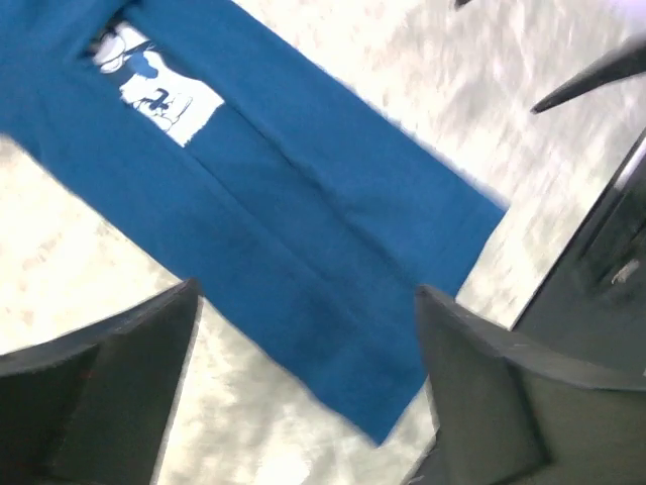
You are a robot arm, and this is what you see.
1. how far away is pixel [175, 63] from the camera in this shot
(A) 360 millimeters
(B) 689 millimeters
(A)
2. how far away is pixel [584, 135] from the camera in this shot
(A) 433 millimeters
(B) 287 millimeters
(A)
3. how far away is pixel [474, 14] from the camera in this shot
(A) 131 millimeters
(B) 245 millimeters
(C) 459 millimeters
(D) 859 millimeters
(C)
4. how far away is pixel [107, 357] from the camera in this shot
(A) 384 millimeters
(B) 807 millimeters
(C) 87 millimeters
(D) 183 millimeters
(C)
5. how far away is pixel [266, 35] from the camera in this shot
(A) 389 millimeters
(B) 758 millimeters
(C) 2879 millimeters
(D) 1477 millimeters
(A)
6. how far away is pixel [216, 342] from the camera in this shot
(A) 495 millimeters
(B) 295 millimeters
(B)
